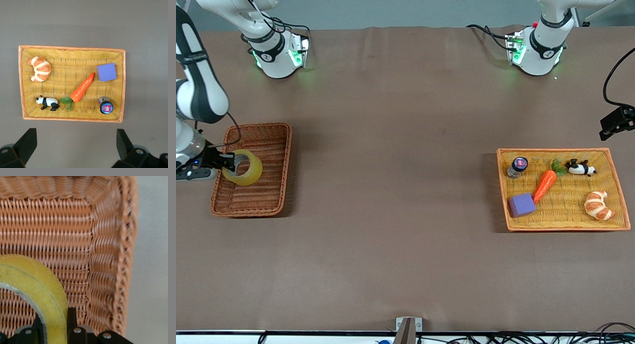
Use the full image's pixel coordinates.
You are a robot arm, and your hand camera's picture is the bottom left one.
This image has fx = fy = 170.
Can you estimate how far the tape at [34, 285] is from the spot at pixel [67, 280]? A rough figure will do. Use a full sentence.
The segment joining the spot at pixel [67, 280] and the tape at [34, 285] has a length of 13 cm.

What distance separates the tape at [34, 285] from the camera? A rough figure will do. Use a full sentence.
The tape at [34, 285] lies at roughly 12 cm from the camera.

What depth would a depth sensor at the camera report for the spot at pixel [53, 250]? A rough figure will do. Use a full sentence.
The spot at pixel [53, 250] sits 23 cm from the camera.

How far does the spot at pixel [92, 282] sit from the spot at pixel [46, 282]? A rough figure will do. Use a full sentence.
A string stretched from the spot at pixel [46, 282] to the spot at pixel [92, 282] would measure 11 cm.

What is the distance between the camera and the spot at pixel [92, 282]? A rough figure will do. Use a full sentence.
The spot at pixel [92, 282] has a depth from the camera of 23 cm.

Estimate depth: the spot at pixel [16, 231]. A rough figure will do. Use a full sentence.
From the lens, the spot at pixel [16, 231] is about 23 cm away.

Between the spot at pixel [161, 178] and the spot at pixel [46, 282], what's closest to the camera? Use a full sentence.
From the camera's viewpoint, the closer of the spot at pixel [161, 178] and the spot at pixel [46, 282] is the spot at pixel [46, 282].

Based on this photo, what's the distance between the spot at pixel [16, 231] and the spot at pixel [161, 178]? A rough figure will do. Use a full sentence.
The actual distance between the spot at pixel [16, 231] and the spot at pixel [161, 178] is close to 21 cm.

